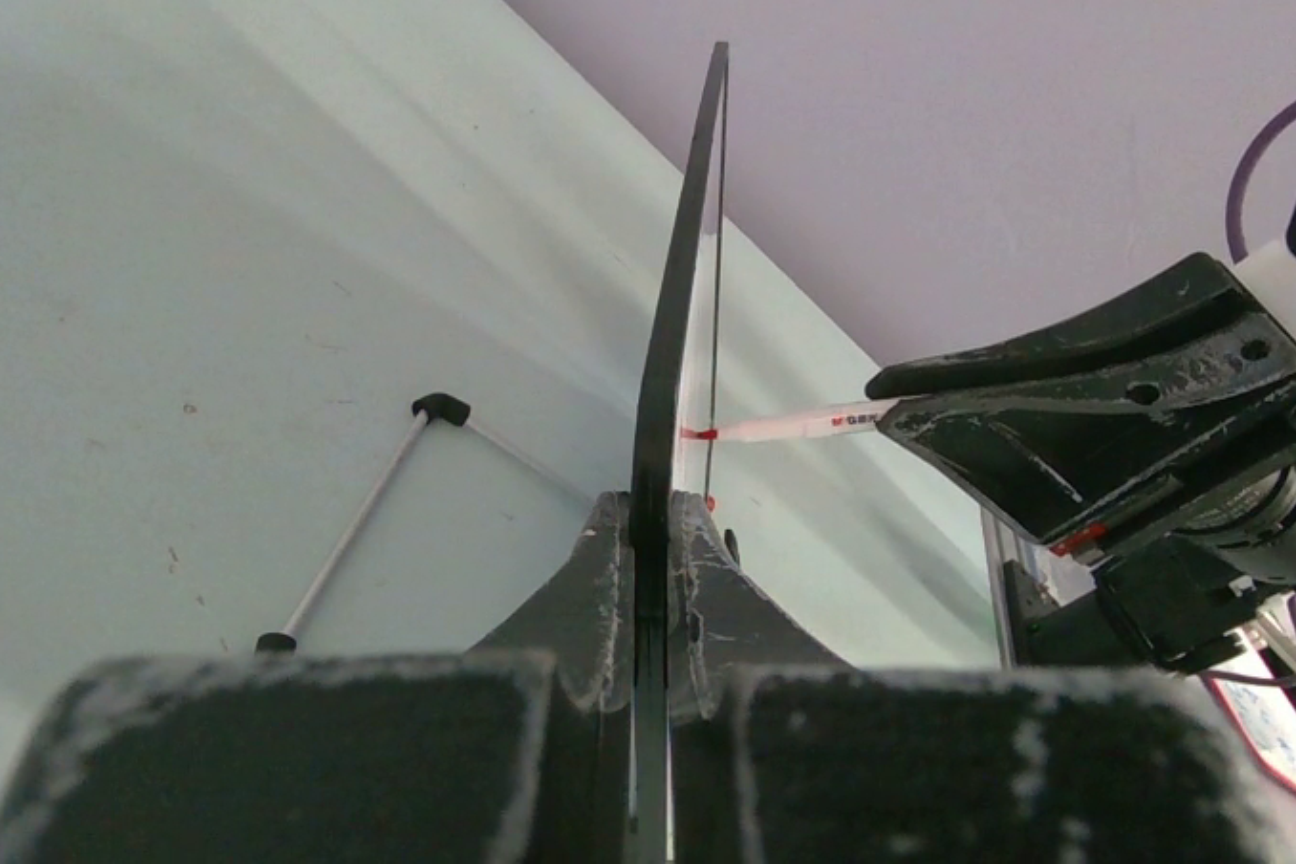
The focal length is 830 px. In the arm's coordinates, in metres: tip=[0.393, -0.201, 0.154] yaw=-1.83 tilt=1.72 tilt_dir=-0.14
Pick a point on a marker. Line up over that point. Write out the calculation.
Marker: at (838, 419)
Where the gripper would land: (318, 818)
Offset right in the image: about 0.091 m
Offset up in the image: about 0.111 m
Image right, in the arm's axes = (cos(yaw), sin(yaw)) = (cos(-1.83), sin(-1.83)) = (-0.256, -0.967)
Image up, in the arm's axes = (-sin(yaw), cos(yaw)) = (0.967, -0.256)
Move = offset right * image right + offset up * image up = 0.091 * (-0.256, -0.967) + 0.111 * (0.967, -0.256) = (0.084, -0.116) m
Target = tip + move = (0.393, -0.201) + (0.084, -0.116) = (0.477, -0.317) m
Distance to move = sqrt(0.084^2 + (-0.116)^2) = 0.143 m
Lined up already (within 0.02 m)? 0.143 >= 0.02, so no
